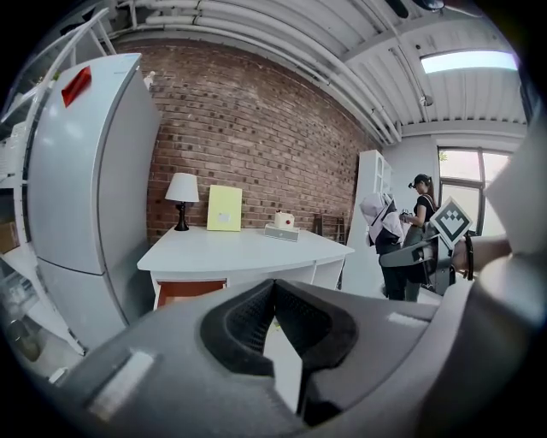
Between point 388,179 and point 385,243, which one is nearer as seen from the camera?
point 385,243

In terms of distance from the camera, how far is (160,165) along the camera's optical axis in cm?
69.5

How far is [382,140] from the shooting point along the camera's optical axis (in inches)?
75.85

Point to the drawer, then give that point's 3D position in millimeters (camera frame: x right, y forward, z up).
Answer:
(190,292), at (-382, 487, -334)

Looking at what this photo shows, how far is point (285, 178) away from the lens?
45.63 inches

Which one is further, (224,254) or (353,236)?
(353,236)

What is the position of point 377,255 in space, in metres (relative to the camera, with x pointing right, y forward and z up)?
(1.266, 1.295, -0.439)

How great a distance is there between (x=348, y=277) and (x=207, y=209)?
192.2 cm

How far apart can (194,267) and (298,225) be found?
1078 millimetres

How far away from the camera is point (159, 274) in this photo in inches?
14.86

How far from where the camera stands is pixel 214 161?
86.7 cm

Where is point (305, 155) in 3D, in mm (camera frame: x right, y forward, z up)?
(327, 1212, 653)

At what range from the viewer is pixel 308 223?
4.559 ft

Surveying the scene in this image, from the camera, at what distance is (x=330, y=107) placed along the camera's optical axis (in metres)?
1.268

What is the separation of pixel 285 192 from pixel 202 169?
28.54 inches

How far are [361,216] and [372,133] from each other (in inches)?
68.62

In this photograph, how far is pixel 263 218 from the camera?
1132 mm

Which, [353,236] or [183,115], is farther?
[353,236]
